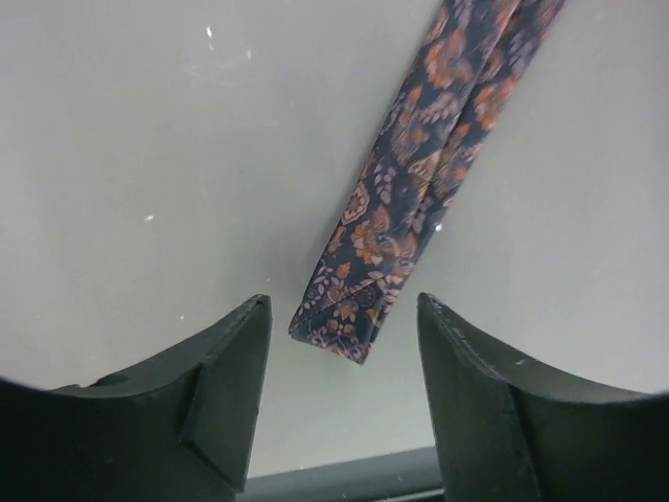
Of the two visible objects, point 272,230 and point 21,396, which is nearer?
point 21,396

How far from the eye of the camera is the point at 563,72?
0.646 ft

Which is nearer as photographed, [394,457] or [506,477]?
[506,477]

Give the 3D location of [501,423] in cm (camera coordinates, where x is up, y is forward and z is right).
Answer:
(-2.9, 7.0, 2.8)

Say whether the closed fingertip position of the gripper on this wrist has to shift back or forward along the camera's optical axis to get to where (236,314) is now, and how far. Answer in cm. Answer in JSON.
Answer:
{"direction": "back", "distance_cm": 2.4}

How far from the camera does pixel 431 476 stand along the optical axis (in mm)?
219

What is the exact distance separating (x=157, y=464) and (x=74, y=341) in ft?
0.558

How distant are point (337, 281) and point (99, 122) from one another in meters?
0.133

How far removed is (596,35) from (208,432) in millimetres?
235

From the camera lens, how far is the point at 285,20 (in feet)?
0.626

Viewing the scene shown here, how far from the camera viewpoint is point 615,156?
0.202 m

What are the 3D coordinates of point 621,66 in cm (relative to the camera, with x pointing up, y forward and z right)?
(9.0, 19.7, 13.9)

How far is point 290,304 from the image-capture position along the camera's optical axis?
0.205 m

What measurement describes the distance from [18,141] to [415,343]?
0.213 meters

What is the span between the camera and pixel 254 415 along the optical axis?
5.02 inches

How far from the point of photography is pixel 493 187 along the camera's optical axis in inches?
7.94

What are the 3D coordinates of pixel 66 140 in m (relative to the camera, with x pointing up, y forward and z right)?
(0.052, 0.193, -0.126)

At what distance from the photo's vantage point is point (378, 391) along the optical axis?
0.211 m

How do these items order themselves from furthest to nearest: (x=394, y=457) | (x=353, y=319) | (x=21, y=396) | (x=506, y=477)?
(x=394, y=457)
(x=353, y=319)
(x=506, y=477)
(x=21, y=396)

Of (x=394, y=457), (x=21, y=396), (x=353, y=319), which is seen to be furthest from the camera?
(x=394, y=457)

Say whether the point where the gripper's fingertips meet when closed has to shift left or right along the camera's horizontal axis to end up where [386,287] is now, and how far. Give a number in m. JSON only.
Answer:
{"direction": "right", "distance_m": 0.022}

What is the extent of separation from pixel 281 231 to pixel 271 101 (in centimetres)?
6.1

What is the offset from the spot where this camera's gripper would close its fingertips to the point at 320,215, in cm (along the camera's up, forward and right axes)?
(3.7, 5.1, -0.8)

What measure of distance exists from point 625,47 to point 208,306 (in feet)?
0.783

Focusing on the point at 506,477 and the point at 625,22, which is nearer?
the point at 506,477

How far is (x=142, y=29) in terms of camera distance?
18.9 centimetres

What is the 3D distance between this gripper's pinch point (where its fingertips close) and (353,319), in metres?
0.041
